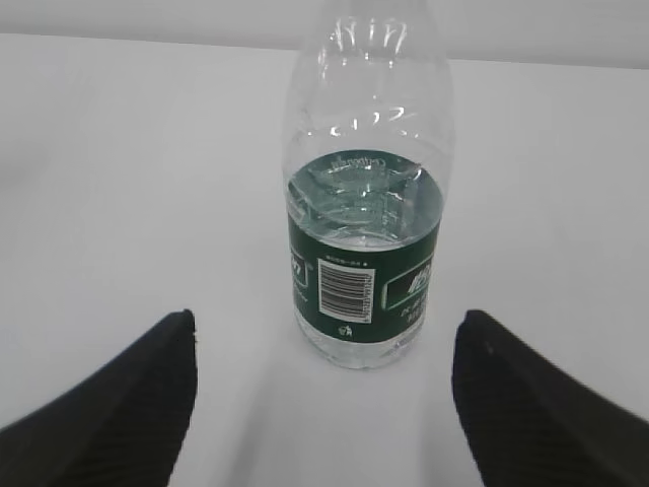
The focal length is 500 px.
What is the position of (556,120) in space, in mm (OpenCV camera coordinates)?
(175, -80, 383)

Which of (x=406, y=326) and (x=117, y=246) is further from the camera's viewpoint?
(x=117, y=246)

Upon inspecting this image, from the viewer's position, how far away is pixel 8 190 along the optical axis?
325mm

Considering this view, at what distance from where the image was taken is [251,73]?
448 mm

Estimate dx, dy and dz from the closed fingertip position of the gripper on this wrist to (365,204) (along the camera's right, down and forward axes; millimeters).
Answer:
(14, -32, 46)

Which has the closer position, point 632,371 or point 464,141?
point 632,371

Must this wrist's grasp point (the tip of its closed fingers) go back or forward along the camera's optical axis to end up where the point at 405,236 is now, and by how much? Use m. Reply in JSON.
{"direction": "forward", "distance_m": 0.051}

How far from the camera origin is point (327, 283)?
7.35 inches

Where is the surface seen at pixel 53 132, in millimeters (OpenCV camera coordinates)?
(-206, -70, 378)

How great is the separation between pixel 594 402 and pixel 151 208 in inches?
11.00

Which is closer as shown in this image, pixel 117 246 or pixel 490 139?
pixel 117 246

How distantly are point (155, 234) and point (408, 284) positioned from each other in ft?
0.553

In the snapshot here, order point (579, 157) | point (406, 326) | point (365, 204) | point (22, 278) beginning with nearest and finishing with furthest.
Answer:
point (365, 204) → point (406, 326) → point (22, 278) → point (579, 157)

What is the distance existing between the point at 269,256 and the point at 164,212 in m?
0.078

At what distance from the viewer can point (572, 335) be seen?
0.236 m

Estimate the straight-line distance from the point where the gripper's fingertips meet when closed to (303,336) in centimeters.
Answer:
12.0

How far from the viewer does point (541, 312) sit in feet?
0.809

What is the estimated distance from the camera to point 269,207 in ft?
1.018

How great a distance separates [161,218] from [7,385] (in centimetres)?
11.8

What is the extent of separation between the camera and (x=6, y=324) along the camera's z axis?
9.67 inches

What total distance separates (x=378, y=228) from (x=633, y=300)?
0.531 feet

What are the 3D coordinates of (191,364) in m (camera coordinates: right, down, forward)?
(-0.031, 0.032, 0.113)

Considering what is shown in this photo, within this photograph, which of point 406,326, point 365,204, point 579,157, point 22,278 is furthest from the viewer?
point 579,157

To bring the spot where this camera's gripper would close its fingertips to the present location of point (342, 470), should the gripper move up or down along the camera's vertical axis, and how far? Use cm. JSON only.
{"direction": "down", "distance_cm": 6.8}

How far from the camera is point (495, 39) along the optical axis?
46.7 centimetres

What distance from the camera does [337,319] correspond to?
0.653 ft

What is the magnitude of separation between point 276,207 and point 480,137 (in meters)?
0.164
